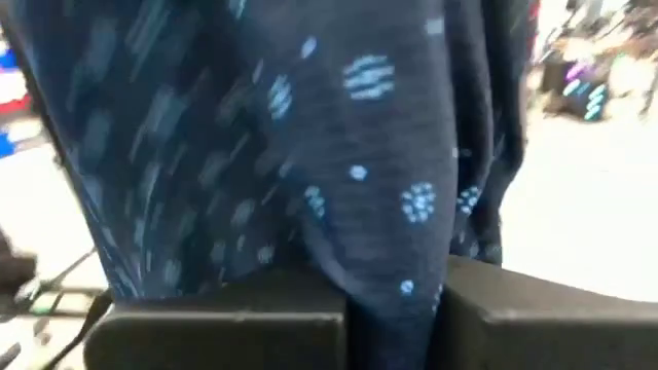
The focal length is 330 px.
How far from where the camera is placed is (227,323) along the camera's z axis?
3.6 cm

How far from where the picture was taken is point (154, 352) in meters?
0.037

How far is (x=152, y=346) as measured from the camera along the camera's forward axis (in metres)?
0.037

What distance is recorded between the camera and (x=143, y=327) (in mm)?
36

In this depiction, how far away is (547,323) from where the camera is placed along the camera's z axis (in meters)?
0.040

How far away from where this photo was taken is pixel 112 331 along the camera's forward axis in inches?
1.41
